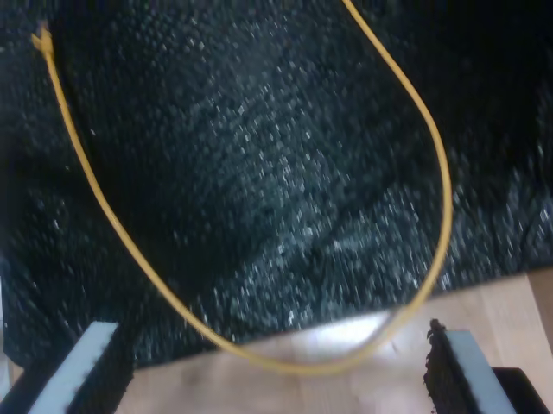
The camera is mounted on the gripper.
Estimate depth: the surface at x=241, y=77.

45.6 cm.

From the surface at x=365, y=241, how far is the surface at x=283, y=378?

12.1 cm.

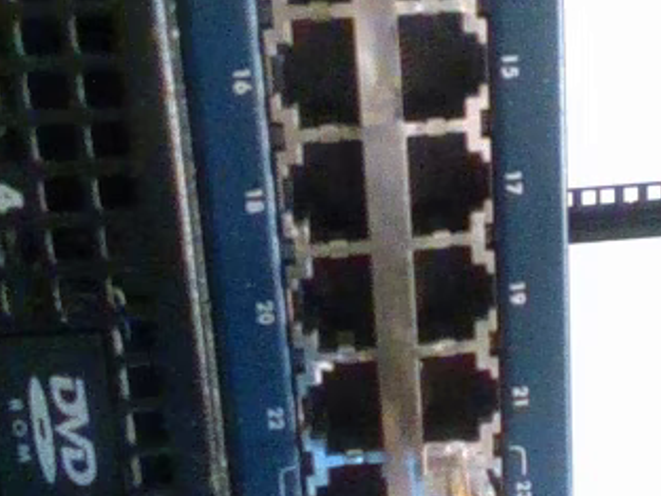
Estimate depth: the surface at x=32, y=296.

14.5 cm.

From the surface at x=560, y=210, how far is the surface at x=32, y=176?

6.0 cm.

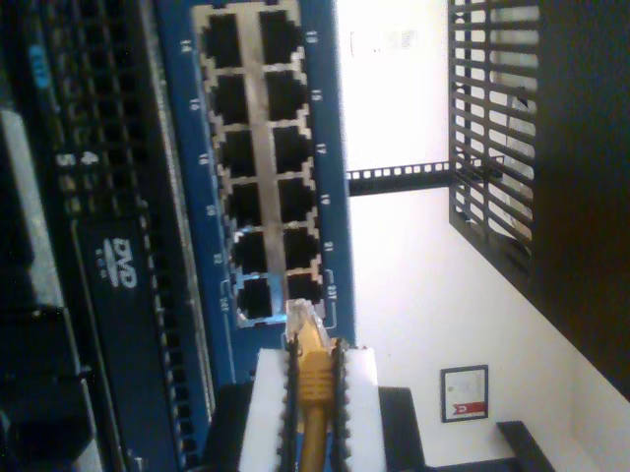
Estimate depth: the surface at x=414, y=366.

293.5 cm.

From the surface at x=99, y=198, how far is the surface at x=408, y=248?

264.0 cm.

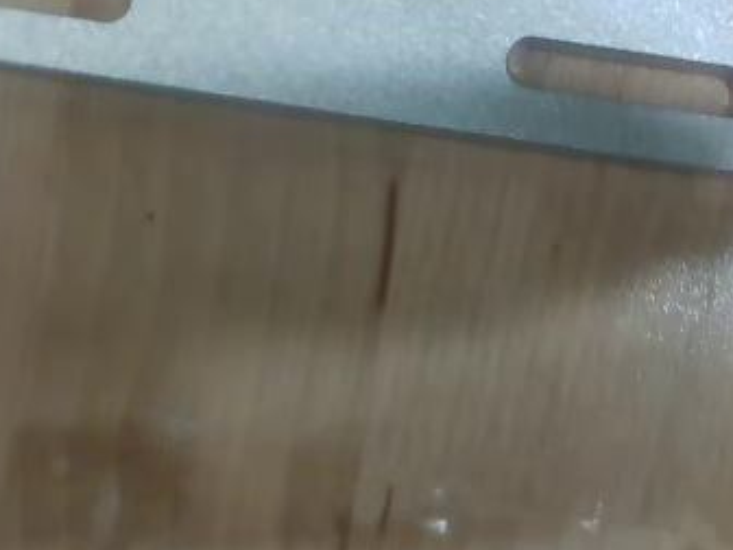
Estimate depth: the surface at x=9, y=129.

17.0 cm.

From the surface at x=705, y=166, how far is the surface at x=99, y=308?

7.8 cm.

